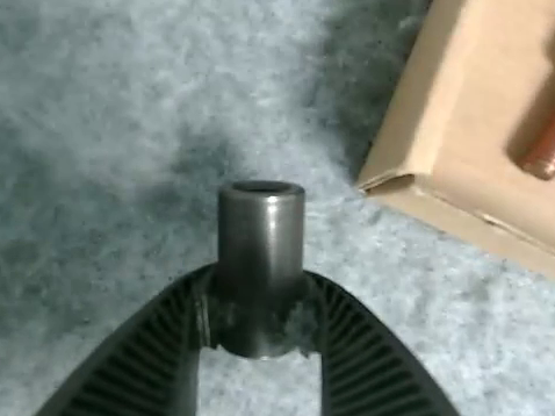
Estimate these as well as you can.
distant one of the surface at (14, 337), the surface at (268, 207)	The surface at (14, 337)
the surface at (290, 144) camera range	14 cm
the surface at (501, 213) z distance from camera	14 cm
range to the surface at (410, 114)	11 cm
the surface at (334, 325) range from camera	10 cm
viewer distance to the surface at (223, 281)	11 cm
